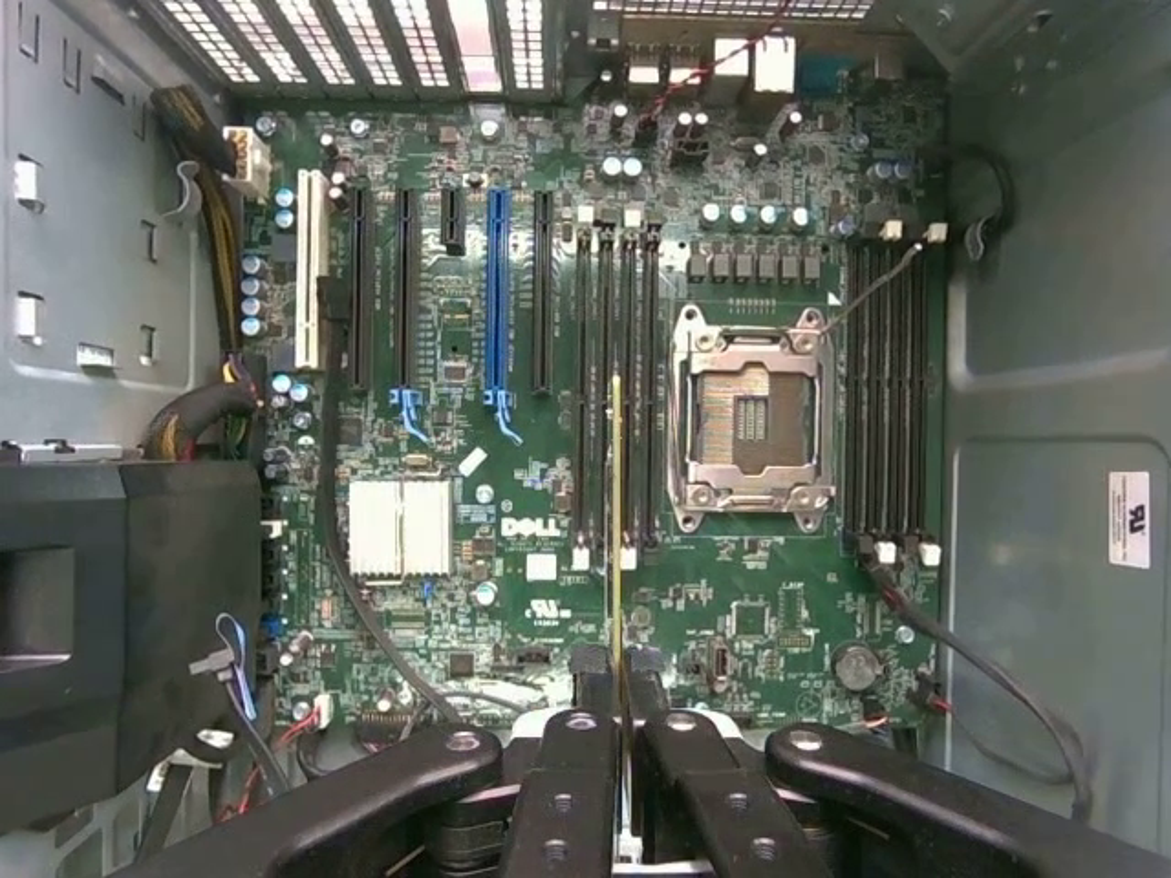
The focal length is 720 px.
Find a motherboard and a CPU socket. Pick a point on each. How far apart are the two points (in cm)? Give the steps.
Motherboard: at (582, 355), depth ≈ 32.6 cm
CPU socket: at (751, 412), depth ≈ 32.9 cm
Gap across the image ≈ 8.1 cm
Depth gap = 32.9 - 32.6 = 0.3 cm
Total distance = √(gap across the image² + depth gap²) = √(8.1² + 0.3²) = 8.1 cm
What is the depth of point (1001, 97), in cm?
29.5
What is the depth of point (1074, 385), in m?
0.255
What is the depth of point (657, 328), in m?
0.328
